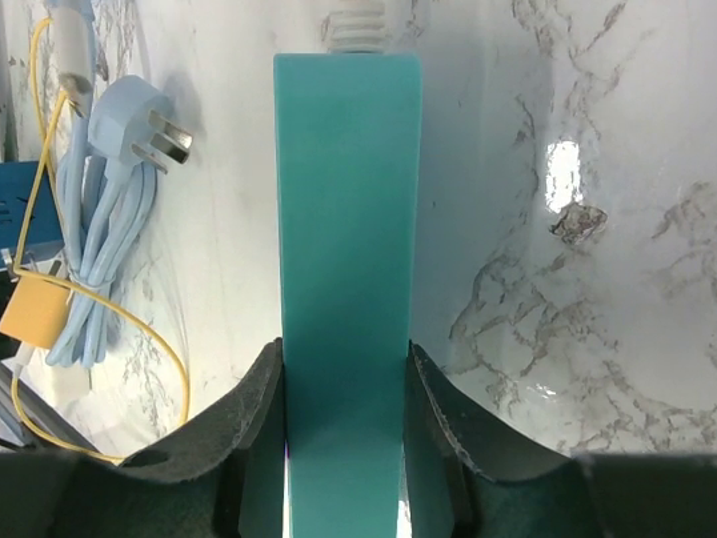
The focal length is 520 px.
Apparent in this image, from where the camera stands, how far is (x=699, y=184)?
108 mm

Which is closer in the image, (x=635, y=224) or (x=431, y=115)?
(x=635, y=224)

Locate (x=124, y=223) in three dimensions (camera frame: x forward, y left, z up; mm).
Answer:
(265, 119, 23)

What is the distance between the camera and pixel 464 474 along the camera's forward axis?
0.065 meters

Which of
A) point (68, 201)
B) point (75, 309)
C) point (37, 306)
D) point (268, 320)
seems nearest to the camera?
point (268, 320)

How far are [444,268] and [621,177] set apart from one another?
2.16 inches

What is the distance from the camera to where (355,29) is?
153 millimetres

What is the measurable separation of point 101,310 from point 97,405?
0.140 metres

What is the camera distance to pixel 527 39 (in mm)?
126

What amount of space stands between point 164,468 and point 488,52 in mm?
120

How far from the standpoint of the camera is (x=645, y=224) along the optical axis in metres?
0.117

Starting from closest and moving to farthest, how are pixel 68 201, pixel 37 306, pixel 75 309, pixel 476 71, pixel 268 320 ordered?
pixel 476 71
pixel 268 320
pixel 68 201
pixel 75 309
pixel 37 306

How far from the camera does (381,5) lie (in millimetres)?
151

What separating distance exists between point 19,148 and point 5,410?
16.87 inches

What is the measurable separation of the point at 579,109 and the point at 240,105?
131 millimetres

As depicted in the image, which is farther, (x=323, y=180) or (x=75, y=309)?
(x=75, y=309)

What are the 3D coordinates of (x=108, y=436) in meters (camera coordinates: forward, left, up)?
(0.407, 0.199, -0.133)

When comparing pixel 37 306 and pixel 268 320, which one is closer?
pixel 268 320

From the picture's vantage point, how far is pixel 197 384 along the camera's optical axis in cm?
28.1

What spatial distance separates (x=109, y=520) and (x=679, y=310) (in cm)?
11.8

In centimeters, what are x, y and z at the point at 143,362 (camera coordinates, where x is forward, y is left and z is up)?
(32.6, 13.6, -5.9)

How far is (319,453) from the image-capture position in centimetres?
13.6

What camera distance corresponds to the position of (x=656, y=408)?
123mm
